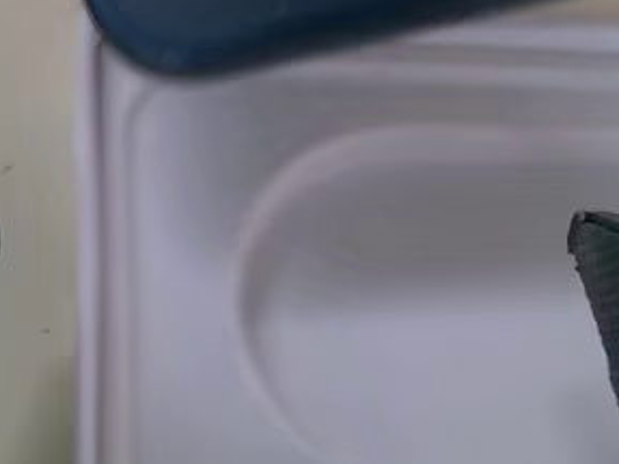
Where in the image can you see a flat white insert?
[460,402]

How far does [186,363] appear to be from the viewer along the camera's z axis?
138mm

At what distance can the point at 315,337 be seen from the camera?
0.146 metres

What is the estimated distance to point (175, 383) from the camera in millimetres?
136

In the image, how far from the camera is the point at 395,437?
142mm

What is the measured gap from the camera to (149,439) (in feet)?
0.431

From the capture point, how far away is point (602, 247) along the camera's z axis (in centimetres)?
10.3

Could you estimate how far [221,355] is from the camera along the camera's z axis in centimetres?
14.0

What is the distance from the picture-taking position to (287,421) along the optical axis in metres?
0.139
